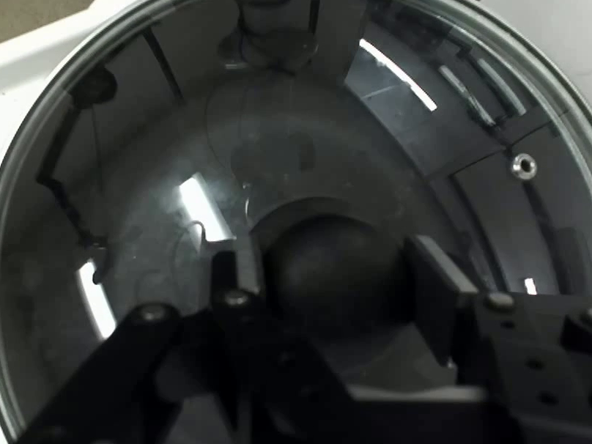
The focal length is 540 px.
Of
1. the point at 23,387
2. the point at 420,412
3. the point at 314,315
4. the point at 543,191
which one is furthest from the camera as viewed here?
the point at 543,191

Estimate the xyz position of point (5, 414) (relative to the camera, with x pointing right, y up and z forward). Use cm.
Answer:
(-10.0, -6.6, 17.6)

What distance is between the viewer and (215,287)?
5.30 inches

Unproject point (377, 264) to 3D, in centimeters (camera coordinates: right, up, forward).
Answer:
(2.2, -1.2, 15.5)

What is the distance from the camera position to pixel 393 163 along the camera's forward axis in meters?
0.212

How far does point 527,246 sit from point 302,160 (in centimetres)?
8.9

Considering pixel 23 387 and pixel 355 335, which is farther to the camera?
pixel 23 387

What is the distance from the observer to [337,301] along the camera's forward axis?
0.150 metres

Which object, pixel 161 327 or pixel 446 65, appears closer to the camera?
pixel 161 327

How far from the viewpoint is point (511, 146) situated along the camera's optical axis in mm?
213

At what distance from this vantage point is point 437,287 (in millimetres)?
150

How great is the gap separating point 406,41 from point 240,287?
0.130 m

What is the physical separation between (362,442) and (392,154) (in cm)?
14.8

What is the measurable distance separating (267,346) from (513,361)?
0.045m

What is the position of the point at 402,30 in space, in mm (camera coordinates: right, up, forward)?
(40, 73, 210)

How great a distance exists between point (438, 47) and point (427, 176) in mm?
49

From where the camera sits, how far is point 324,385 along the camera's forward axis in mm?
93

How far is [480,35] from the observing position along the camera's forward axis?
0.205 m

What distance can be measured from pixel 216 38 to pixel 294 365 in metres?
0.146

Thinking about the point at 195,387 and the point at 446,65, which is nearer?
the point at 195,387

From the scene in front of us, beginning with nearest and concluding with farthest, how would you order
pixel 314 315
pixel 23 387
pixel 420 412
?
pixel 420 412
pixel 314 315
pixel 23 387

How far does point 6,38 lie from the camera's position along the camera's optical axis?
0.973 metres

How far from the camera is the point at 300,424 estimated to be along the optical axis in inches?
3.31
